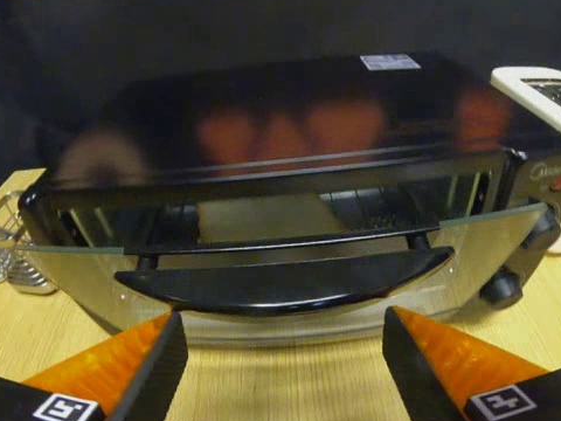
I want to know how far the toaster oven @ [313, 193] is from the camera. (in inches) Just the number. 7
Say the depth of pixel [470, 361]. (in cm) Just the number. 10
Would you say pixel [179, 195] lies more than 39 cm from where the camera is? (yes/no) no
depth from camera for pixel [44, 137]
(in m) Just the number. 0.70
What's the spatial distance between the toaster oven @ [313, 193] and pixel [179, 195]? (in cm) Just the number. 6
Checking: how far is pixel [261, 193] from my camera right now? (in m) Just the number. 0.18
